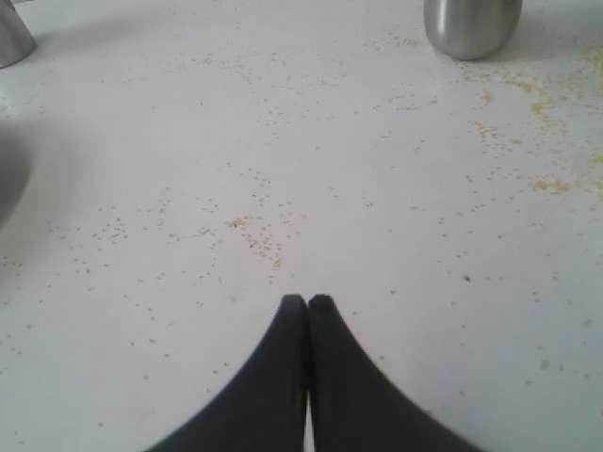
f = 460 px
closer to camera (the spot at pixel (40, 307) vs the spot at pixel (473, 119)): spot at pixel (40, 307)
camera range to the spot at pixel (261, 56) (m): 0.45
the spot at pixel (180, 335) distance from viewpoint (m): 0.25
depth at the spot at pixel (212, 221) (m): 0.31
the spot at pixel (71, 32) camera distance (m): 0.57
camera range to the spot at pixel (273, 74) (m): 0.42
